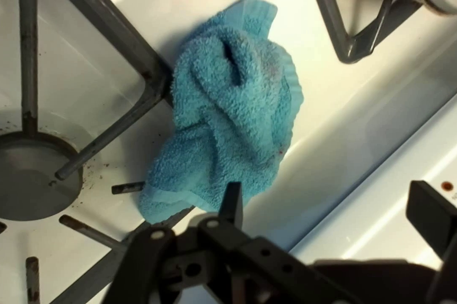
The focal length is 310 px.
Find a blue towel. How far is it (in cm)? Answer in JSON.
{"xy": [238, 94], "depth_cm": 20.7}
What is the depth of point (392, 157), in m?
0.258
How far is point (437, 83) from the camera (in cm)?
34.6
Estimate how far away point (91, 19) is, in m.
0.198
